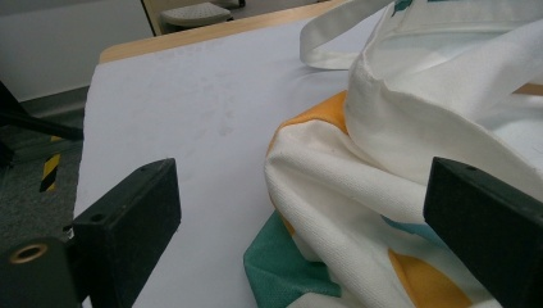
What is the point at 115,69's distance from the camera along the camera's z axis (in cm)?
41.7

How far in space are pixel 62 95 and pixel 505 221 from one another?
2.072m

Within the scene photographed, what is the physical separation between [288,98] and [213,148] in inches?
3.72

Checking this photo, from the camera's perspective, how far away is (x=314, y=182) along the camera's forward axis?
15.0 centimetres

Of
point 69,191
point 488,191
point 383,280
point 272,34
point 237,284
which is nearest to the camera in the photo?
point 488,191

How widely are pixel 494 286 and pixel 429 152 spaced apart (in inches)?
3.54

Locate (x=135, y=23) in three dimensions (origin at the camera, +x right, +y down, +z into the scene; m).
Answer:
(-0.748, -0.713, 1.511)

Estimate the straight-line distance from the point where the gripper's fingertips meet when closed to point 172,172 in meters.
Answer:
0.048

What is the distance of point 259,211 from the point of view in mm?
220

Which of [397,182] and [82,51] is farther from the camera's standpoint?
[82,51]

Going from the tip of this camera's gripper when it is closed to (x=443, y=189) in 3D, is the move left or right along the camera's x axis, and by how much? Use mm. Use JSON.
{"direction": "right", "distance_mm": 43}

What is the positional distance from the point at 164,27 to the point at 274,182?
1.331 m

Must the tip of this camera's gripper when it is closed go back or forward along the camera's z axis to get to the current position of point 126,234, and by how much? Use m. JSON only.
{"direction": "back", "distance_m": 0.047}

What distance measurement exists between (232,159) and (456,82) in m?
0.196

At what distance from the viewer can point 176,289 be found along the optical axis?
0.683 ft

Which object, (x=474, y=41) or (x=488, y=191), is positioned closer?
(x=488, y=191)

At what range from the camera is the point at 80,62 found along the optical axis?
1557 millimetres

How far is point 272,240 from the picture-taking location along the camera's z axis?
18.0 cm

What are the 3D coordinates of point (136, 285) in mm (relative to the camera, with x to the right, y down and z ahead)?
(-35, 33, 71)

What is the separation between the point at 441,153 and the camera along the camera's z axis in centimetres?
14.6

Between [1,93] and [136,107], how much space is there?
159.5cm

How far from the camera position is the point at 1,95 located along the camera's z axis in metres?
1.409

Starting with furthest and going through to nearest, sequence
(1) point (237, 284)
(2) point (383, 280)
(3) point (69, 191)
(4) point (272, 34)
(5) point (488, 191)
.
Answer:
(3) point (69, 191) → (4) point (272, 34) → (1) point (237, 284) → (2) point (383, 280) → (5) point (488, 191)

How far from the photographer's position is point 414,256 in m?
0.153

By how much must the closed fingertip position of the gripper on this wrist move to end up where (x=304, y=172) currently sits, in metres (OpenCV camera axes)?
(0.008, 0.002, 0.035)

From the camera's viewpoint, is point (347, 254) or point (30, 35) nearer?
point (347, 254)

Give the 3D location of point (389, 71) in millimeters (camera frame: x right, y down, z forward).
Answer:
(97, -68, 228)
